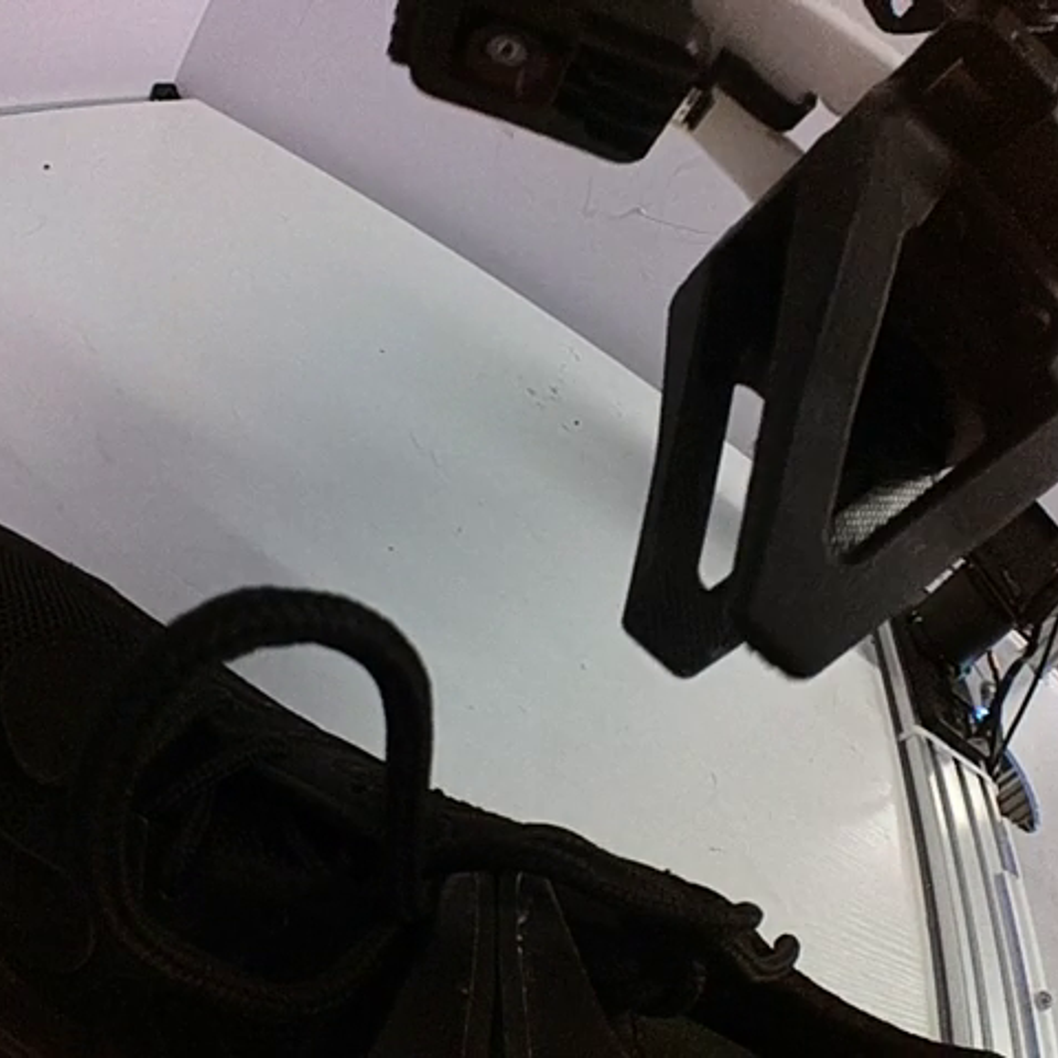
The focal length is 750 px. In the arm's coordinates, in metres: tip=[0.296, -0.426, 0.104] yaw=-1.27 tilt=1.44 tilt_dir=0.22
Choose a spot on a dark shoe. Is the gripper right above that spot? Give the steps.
Dark shoe: at (298, 871)
Going straight down, the gripper lands at: (296, 1039)
Gap right in the image ≈ -0.025 m
Gap up in the image ≈ 0.004 m
Image right, in the arm's axes = (cos(yaw), sin(yaw)) = (cos(-1.27), sin(-1.27)) = (0.296, -0.955)
Image up, in the arm's axes = (-sin(yaw), cos(yaw)) = (0.955, 0.296)
Move = gap right × image right + gap up × image up = -0.025 × (0.296, -0.955) + 0.004 × (0.955, 0.296) = (-0.004, 0.025) m
New position = tip + move = (0.296, -0.426) + (-0.004, 0.025) = (0.292, -0.401) m
Length of the move = √((-0.004)² + 0.025²) = 0.025 m
Lined up (within 0.02 m)? 0.025 ≥ 0.02, so no
